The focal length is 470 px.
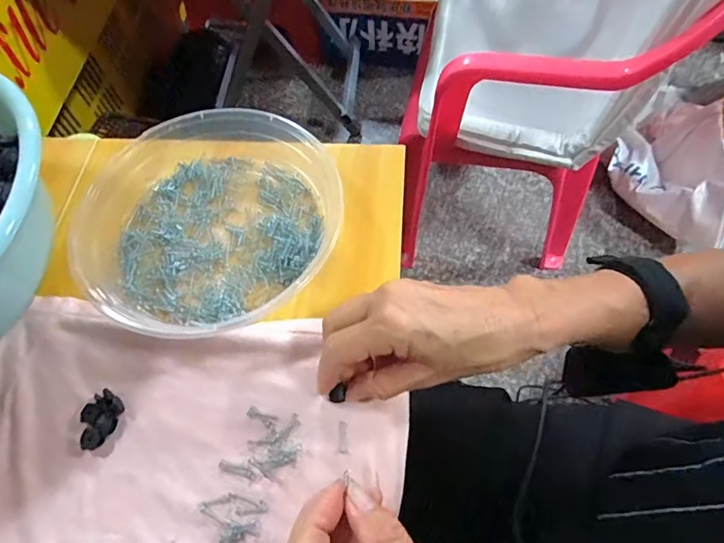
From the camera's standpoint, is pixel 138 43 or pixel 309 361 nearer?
pixel 309 361

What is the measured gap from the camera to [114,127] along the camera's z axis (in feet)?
2.493

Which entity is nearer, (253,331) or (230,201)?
(253,331)

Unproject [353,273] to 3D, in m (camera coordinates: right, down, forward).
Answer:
(-0.007, 0.001, 0.370)

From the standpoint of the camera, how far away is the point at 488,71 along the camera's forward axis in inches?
21.16

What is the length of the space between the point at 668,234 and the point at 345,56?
859 mm

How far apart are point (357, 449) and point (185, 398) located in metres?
0.125

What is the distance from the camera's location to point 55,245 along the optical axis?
374 mm

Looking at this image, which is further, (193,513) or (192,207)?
(192,207)

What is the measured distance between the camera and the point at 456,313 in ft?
0.885

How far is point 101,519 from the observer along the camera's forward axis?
0.292 meters

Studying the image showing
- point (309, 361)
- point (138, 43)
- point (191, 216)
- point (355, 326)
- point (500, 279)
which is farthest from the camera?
point (138, 43)

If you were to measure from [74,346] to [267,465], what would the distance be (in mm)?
172

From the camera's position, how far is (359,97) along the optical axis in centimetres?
120.3

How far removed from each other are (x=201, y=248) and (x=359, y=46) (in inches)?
39.20

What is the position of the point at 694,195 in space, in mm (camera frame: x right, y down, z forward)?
(614, -140, 859)

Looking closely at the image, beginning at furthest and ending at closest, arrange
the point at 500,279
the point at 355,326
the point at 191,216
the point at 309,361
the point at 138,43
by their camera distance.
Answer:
1. the point at 138,43
2. the point at 500,279
3. the point at 191,216
4. the point at 309,361
5. the point at 355,326

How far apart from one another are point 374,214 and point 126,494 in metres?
0.272

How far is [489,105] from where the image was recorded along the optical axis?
69.6 centimetres

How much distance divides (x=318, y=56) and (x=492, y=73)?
2.530 feet

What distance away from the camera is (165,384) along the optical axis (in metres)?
0.330

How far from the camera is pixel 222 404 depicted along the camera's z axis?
12.67 inches

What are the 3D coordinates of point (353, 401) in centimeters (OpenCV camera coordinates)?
(-0.6, 8.9, 31.9)
